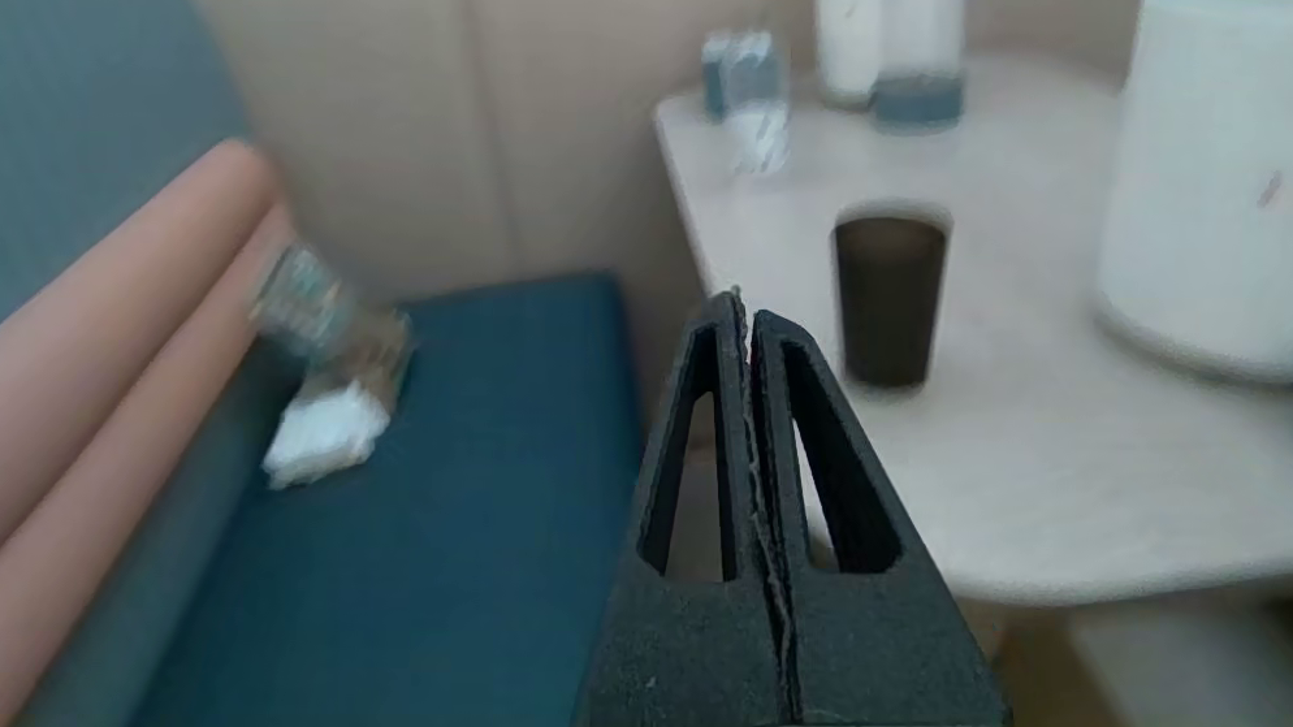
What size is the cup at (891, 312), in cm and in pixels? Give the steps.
True size ≈ 12.9 cm
Edges: (891, 200), (891, 389)
Size in the image = 389 - 200 = 189 px
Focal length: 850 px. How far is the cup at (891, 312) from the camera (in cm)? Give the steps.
Depth = focal length * true size / size in the image = 850 * 12.9 / 189 = 58.0 cm
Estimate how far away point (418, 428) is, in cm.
119.8
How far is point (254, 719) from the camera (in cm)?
79.3
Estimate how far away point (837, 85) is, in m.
1.24
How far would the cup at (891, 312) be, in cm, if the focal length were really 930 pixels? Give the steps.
Depth = focal length * true size / size in the image = 930 * 12.9 / 189 = 63.5 cm
